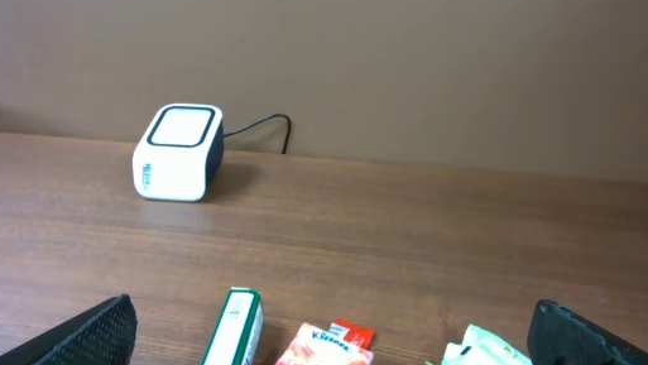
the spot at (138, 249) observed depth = 0.42 m
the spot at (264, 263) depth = 0.41 m
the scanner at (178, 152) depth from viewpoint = 0.49 m
